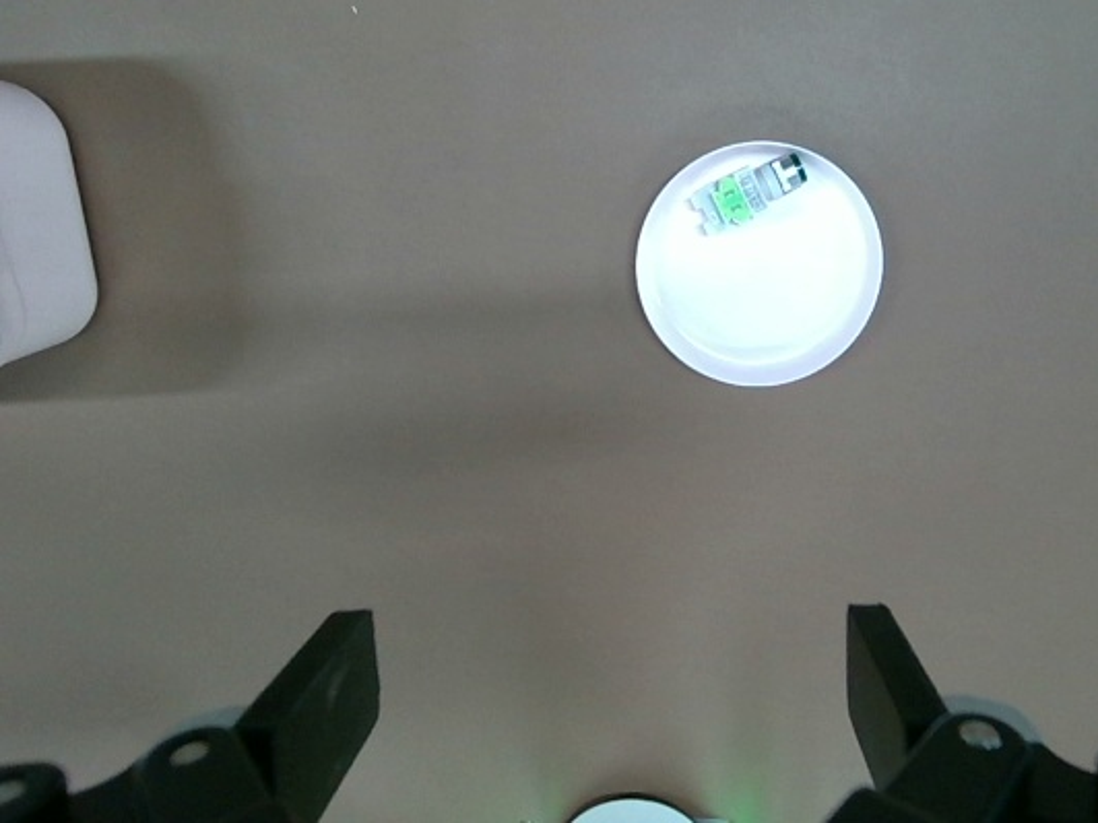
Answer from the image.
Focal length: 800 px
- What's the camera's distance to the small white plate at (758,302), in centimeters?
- around 61.7 cm
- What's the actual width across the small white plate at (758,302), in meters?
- around 0.185 m
